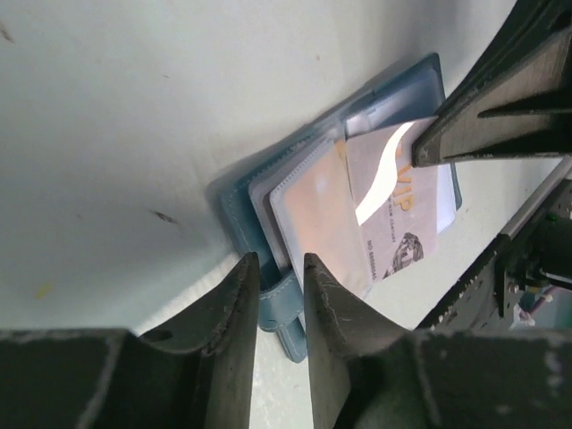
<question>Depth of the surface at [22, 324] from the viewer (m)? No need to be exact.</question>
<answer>I'd say 0.11 m.</answer>
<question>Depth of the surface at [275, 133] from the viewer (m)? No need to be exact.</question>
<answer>I'd say 0.16 m.</answer>
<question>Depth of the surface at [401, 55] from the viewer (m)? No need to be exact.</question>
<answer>I'd say 0.21 m.</answer>
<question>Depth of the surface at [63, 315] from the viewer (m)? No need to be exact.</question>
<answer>I'd say 0.12 m.</answer>
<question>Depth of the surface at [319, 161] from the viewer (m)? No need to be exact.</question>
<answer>I'd say 0.17 m.</answer>
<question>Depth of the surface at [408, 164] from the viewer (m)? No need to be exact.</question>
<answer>I'd say 0.20 m.</answer>
